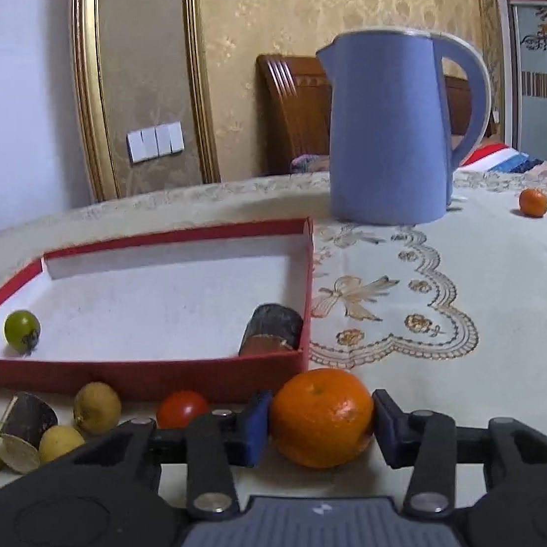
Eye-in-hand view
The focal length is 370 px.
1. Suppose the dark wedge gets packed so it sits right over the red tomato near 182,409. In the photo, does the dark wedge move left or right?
Right
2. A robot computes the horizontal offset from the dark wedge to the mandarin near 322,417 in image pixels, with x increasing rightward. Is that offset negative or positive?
Positive
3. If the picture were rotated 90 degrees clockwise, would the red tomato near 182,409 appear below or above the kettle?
Above
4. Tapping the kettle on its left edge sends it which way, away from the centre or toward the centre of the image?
Away from the centre
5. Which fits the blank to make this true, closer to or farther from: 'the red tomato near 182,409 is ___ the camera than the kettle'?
Closer to
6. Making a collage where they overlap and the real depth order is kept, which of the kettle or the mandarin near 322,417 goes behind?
The kettle
